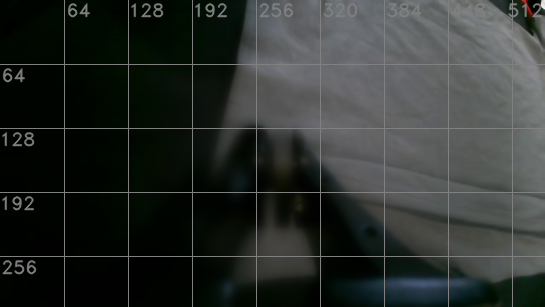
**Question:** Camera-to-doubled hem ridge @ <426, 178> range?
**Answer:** 20.0 cm, roughly.

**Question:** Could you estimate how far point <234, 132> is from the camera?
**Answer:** Looks like 16.3 cm.

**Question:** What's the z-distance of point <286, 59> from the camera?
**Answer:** Point <286, 59> sits about 18.9 cm away.

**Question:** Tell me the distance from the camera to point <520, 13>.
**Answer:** The camera is 33.6 cm from point <520, 13>.

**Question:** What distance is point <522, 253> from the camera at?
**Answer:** Its depth is about 21.8 cm.

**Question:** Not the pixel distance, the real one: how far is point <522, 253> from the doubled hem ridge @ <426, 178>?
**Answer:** 13.2 cm

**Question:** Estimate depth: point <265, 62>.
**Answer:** About 18.3 cm.

